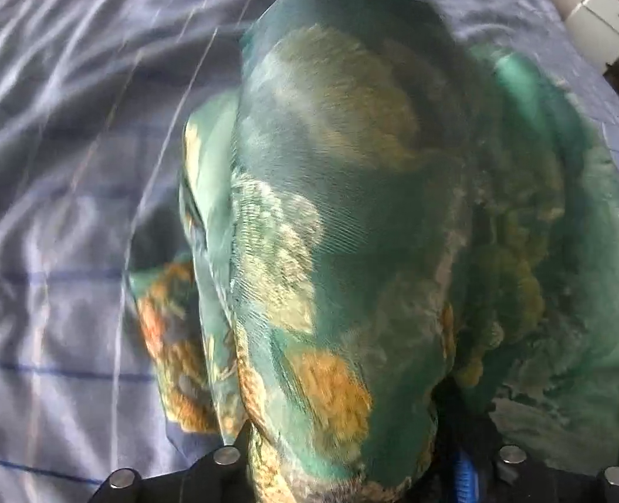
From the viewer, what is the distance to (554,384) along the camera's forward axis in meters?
0.14

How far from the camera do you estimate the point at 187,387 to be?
12.9cm

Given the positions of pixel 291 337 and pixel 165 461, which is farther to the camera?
pixel 165 461

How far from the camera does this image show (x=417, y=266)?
69 mm

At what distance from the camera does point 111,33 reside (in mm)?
267

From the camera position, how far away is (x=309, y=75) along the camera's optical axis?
0.07 meters

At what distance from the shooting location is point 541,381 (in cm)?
14.1

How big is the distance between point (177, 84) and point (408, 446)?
24.9cm

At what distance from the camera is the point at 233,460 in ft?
0.25

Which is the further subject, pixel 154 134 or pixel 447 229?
pixel 154 134

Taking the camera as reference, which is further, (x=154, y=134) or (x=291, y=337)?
(x=154, y=134)

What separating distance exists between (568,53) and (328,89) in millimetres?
886

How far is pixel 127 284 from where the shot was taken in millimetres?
165

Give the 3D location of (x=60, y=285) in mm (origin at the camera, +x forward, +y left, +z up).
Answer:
(157, 132, -13)

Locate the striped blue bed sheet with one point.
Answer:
[16, 200]

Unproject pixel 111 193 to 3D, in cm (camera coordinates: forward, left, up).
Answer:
(18.4, 11.4, 3.6)

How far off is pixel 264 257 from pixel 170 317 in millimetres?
93

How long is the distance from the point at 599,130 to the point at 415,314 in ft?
1.85

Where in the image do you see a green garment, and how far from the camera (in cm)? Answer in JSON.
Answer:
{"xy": [368, 212], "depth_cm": 6.7}
